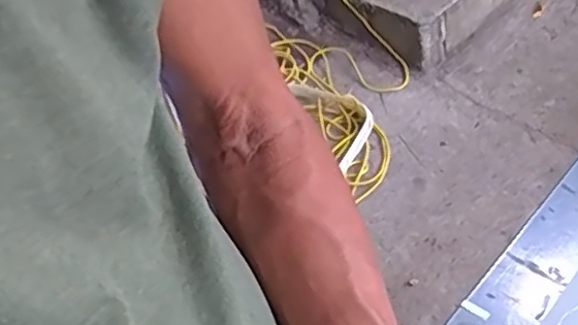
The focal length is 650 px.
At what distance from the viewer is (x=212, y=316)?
28.4 centimetres

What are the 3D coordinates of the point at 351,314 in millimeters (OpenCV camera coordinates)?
(34, 83, 349)

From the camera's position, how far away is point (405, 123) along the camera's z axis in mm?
1798

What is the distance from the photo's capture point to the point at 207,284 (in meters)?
0.29

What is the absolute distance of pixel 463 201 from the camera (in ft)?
5.18

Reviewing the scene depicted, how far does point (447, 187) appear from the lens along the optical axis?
1620mm

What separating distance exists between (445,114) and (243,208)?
58.93 inches

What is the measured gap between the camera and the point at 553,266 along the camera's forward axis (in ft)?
1.74

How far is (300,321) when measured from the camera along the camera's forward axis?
1.188 feet

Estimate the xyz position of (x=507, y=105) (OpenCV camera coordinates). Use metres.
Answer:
(0.617, -0.162, 1.781)

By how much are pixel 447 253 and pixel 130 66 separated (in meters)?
1.30

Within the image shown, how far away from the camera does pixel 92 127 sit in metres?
0.23

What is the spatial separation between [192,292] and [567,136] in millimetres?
1579

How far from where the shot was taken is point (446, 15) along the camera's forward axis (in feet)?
6.17

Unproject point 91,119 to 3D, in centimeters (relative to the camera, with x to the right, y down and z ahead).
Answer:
(-6.1, -1.3, 23.1)
